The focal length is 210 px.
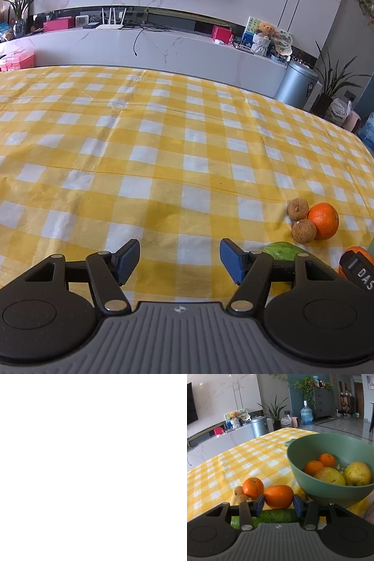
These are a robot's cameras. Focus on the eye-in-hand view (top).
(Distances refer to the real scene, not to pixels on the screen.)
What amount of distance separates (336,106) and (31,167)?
2.25 metres

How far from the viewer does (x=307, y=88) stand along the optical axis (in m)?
1.25

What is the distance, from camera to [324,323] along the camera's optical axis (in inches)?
1.74

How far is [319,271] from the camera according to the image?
0.253 ft

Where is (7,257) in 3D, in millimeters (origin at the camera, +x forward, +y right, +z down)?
(132, -157, 61)

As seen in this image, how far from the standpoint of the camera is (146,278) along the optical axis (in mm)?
157

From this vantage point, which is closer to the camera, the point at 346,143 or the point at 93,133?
the point at 93,133

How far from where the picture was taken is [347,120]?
1621 millimetres

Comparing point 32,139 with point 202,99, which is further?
point 202,99

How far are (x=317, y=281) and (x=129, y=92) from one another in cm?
37.2

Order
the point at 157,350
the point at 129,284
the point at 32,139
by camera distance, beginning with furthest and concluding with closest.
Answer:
the point at 32,139
the point at 129,284
the point at 157,350

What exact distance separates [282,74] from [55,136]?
169.8 cm

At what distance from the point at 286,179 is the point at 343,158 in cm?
23.7

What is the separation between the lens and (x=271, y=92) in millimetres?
1532

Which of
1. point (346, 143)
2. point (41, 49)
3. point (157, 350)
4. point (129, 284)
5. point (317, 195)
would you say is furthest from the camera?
point (41, 49)

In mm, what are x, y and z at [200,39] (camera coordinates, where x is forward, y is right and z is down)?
(1289, 103, -1066)

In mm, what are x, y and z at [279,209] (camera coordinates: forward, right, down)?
(236, 109, 26)

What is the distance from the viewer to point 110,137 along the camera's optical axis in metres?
0.25

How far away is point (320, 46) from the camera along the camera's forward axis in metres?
1.35

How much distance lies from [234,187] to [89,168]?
162 mm

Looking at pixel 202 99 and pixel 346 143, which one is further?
pixel 346 143

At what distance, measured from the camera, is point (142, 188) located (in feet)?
0.70

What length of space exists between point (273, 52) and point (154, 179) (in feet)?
5.89
